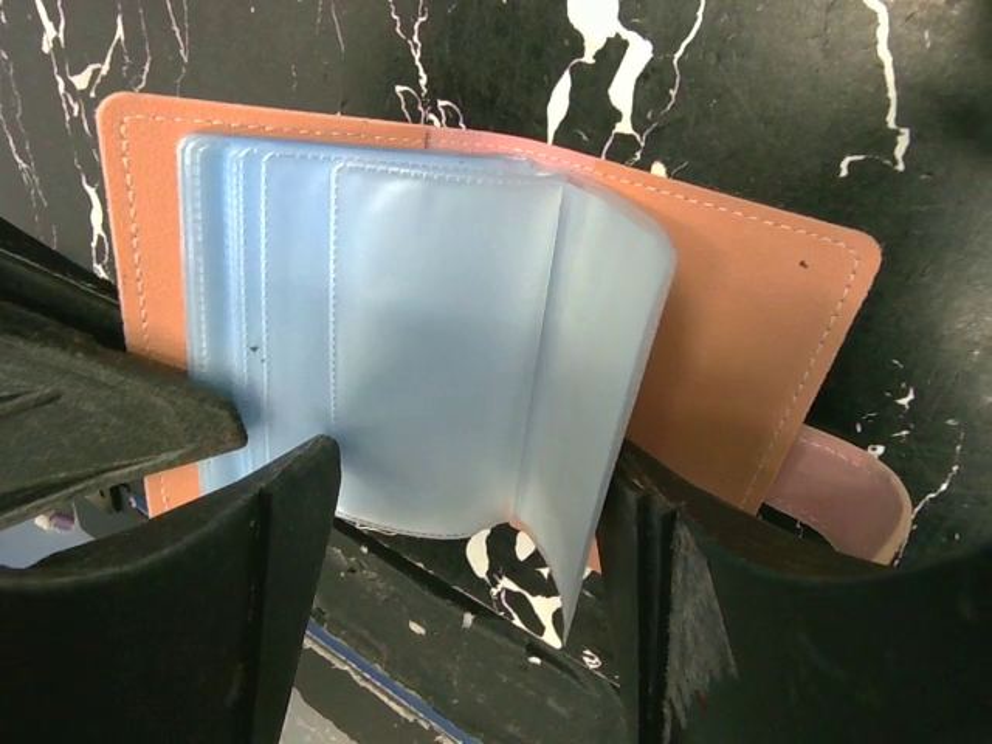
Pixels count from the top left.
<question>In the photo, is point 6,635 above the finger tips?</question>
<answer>no</answer>
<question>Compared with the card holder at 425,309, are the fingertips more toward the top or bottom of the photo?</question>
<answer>bottom</answer>
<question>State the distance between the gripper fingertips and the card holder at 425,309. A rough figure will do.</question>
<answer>~4 cm</answer>
